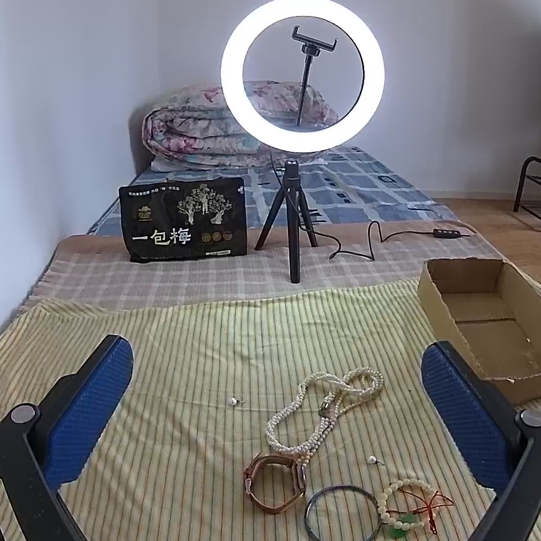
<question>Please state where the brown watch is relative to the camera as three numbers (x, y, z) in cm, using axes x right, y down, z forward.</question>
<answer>(2.3, 20.4, 26.3)</answer>
